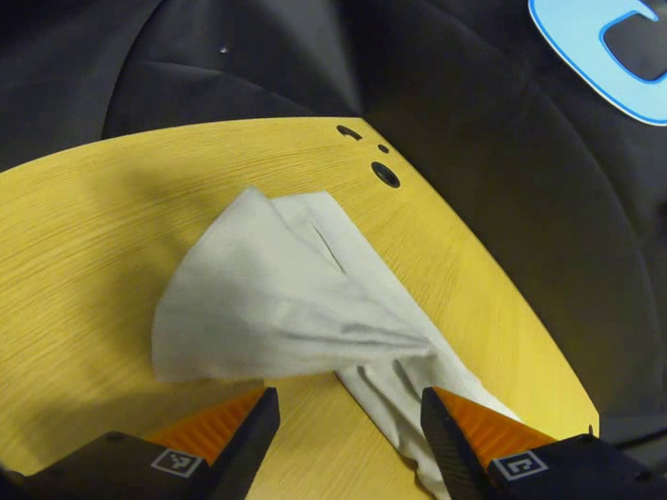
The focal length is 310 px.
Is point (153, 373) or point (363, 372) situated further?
point (363, 372)

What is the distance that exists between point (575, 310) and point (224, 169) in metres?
0.63

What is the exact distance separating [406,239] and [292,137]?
205mm

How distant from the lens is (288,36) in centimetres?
42.1

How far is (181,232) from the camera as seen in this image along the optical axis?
186 millimetres

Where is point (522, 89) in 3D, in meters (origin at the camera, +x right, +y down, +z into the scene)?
(0.274, -0.275, 0.318)

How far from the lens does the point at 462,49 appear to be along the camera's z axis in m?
0.33

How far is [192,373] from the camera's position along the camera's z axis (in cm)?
13.2

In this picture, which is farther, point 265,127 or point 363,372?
point 265,127

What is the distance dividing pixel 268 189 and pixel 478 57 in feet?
1.29

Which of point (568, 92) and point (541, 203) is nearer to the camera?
point (568, 92)

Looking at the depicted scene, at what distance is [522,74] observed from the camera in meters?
0.30

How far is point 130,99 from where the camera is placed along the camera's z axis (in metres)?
0.43

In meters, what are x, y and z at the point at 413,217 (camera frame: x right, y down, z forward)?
(0.113, -0.054, 0.413)

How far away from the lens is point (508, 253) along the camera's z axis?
1.635ft

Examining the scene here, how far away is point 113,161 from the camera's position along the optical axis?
0.16 m

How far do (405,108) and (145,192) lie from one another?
475mm

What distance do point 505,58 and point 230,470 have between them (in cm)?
54.7

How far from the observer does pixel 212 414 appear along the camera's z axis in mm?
100

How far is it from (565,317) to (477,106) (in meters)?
0.48

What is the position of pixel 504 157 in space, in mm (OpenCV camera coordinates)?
(276, -176, 412)

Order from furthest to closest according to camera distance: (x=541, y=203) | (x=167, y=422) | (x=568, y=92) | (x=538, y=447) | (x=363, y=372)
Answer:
(x=541, y=203) > (x=568, y=92) > (x=363, y=372) > (x=167, y=422) > (x=538, y=447)

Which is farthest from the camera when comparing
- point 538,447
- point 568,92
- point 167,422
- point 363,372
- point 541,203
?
point 541,203
